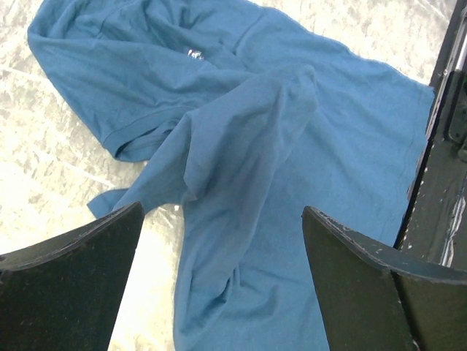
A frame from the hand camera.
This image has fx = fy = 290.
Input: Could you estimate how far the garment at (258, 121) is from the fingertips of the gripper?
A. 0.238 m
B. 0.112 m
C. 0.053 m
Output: B. 0.112 m
